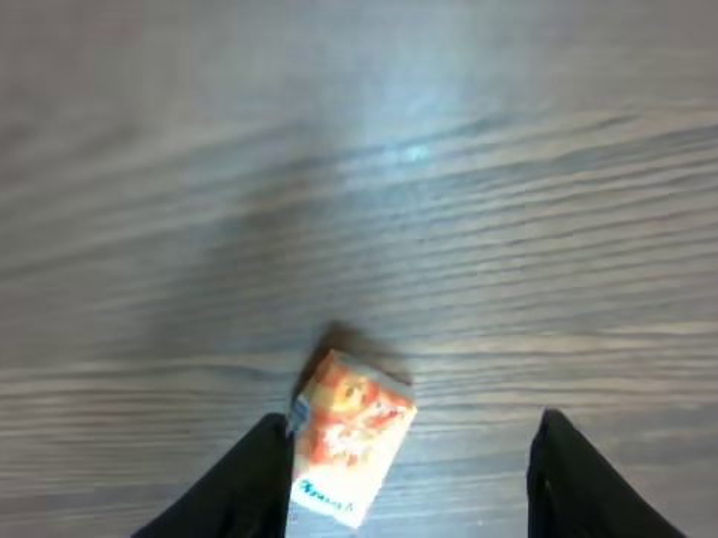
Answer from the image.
What depth would a depth sensor at the camera report for pixel (470, 238)? -> 26.0 cm.
Straight-line distance, pixel (89, 362) to pixel (649, 233)? -> 31.2 cm.
Is pixel (35, 272) more than 50 cm from where the picture was taken? -> No.
